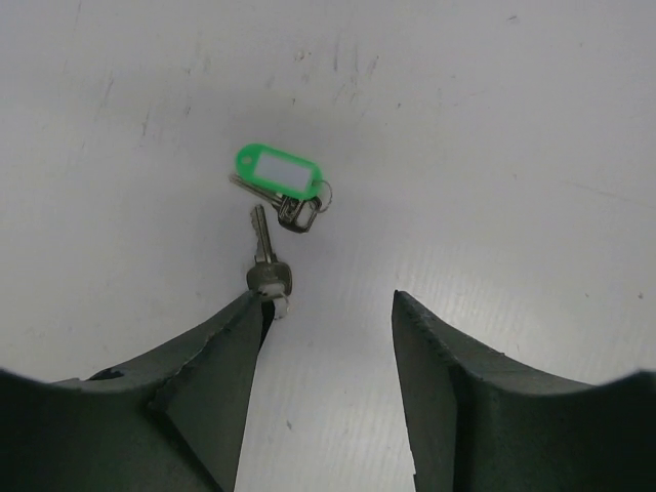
the green-tagged key at (264, 166) depth from viewpoint ... 215 mm
estimated width of the green-tagged key at (264, 166) ... 21 mm
object length the green-tagged key at (264, 166) ... 48 mm
